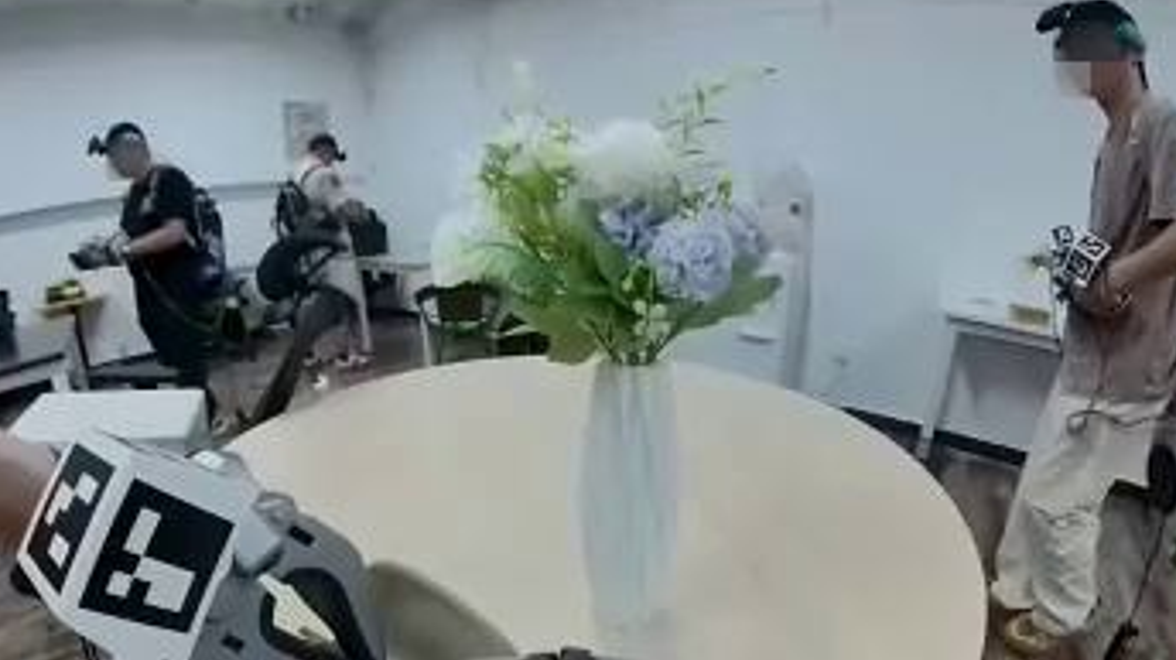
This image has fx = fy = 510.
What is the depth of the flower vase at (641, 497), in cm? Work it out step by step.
Real span ≈ 6.3 cm
Opposite edges: (582, 497), (675, 497)
Span in the image = 675 - 582 = 93 px
Distance = focal length · real span / span in the image = 510 · 6.3 / 93 = 34.5 cm
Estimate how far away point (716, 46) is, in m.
2.404
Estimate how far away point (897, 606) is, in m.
0.389
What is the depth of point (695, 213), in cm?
24.2
